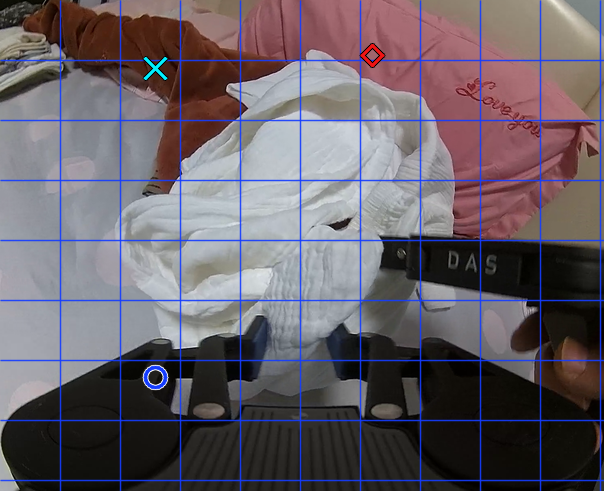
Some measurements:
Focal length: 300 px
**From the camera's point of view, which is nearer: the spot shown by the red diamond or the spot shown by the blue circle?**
the spot shown by the blue circle

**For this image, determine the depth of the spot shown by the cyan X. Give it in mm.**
approx. 394 millimetres

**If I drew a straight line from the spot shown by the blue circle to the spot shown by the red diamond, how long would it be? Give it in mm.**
approx. 543 millimetres

